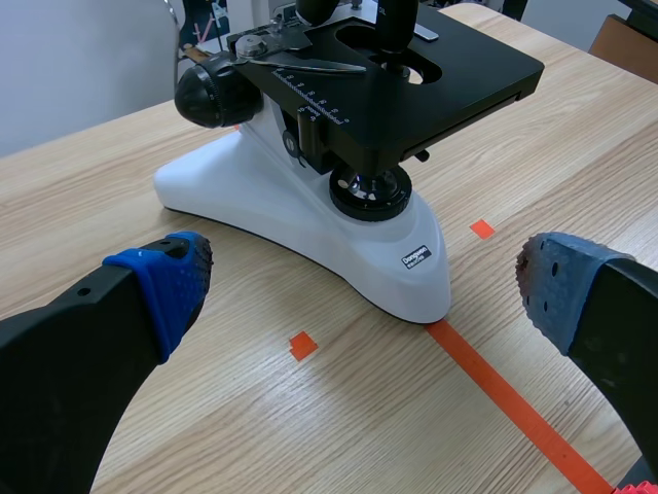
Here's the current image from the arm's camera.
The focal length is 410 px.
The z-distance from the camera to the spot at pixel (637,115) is 54 cm.
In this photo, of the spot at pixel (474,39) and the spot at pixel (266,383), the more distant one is the spot at pixel (266,383).
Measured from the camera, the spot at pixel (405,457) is 27 cm away.
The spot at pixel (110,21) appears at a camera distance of 118 cm.
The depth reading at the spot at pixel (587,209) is 42 cm.
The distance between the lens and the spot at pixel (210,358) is 32 cm.
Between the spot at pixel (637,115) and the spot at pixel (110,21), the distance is 135 cm.
